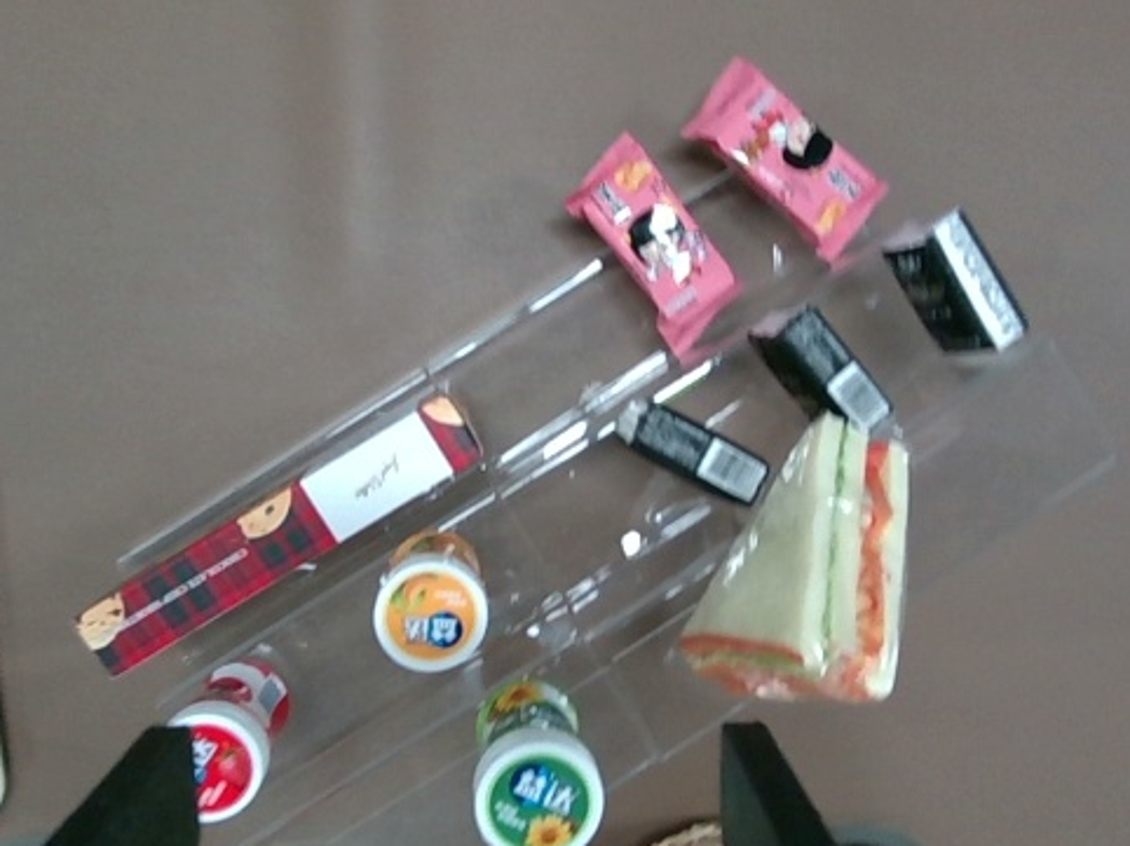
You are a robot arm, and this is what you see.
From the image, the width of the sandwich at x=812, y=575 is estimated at 8.0 centimeters.
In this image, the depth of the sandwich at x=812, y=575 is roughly 38.0 centimeters.
